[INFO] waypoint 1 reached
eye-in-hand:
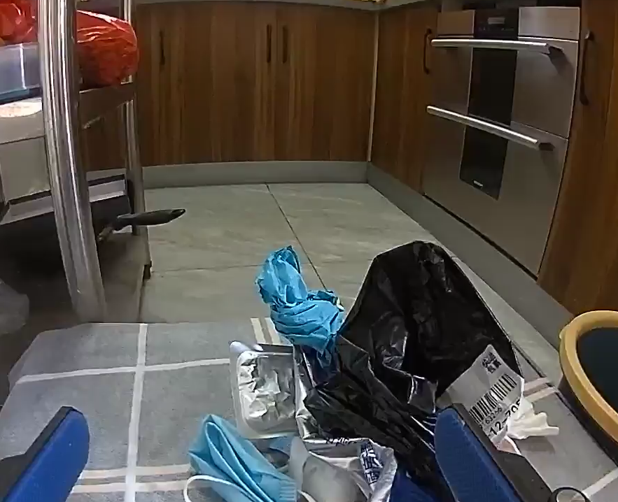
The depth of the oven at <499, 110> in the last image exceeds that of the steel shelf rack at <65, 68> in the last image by 64.5 cm.
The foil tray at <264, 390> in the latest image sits 27.4 cm from the camera.
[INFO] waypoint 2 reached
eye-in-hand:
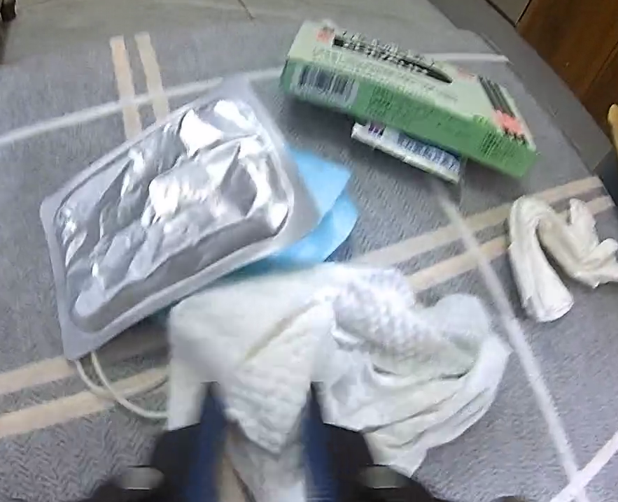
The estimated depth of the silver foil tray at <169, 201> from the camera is 12.6 cm.
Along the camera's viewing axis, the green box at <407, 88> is 18.4 cm out.
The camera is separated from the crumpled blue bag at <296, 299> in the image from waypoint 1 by 27.5 cm.
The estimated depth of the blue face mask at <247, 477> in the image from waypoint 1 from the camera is 23.0 cm.
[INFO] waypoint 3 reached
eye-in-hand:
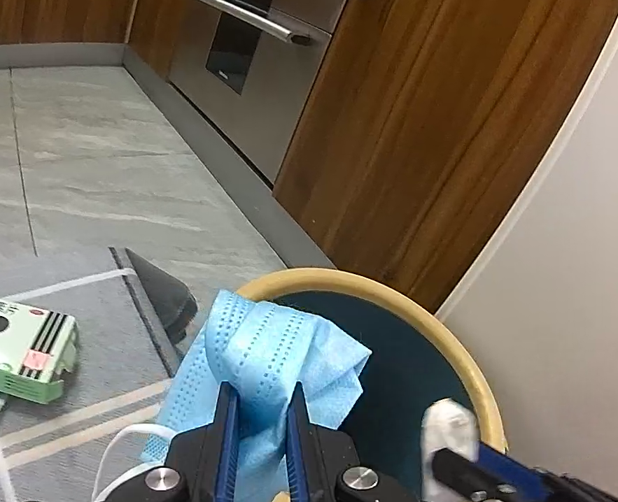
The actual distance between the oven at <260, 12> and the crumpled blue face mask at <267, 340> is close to 84.1 cm.
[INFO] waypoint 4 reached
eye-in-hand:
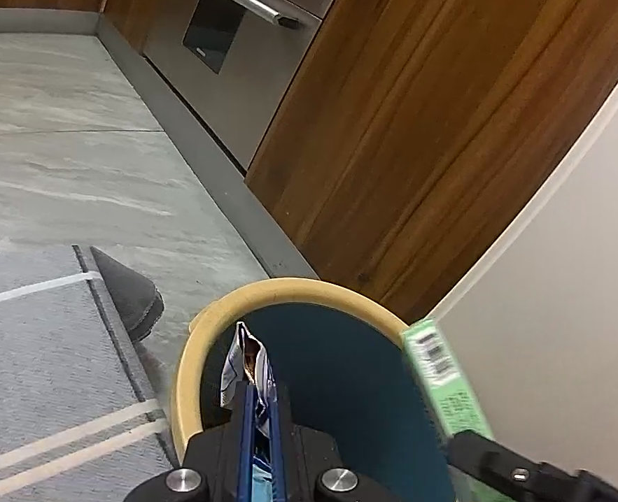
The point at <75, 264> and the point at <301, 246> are 42.4 cm apart.
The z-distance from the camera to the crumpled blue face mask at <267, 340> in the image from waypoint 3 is 12.3 cm.
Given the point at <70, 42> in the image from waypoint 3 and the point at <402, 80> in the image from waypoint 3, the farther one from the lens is the point at <70, 42> in the image from waypoint 3.
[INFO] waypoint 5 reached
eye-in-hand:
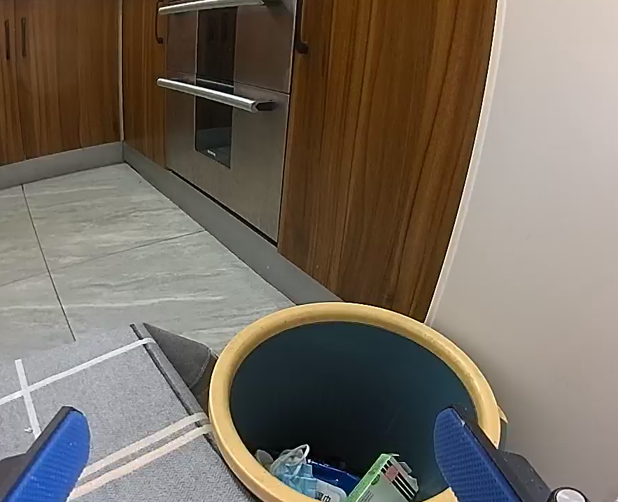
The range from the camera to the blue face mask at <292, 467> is 40.0 cm.
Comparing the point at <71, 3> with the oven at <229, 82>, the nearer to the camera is the oven at <229, 82>.
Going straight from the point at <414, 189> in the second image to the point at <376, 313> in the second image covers 8.7 cm.
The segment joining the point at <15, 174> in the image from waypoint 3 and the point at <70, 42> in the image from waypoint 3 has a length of 81.6 cm.
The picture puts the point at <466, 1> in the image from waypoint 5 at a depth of 44.6 cm.
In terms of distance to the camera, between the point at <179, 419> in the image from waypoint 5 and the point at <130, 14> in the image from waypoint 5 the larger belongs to the point at <130, 14> in the image from waypoint 5.
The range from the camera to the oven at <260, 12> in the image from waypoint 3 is 78.2 cm.
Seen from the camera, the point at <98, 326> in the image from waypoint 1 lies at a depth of 40.1 cm.
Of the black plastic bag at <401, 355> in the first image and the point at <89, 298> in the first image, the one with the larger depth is the point at <89, 298> in the first image.
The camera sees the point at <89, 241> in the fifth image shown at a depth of 105.4 cm.
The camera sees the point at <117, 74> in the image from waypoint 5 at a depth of 145.7 cm.
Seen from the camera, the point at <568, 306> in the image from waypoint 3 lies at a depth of 33.2 cm.
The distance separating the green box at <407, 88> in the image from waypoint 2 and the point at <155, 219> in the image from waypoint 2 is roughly 12.7 cm.
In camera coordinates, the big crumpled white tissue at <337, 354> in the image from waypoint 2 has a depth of 12.0 cm.
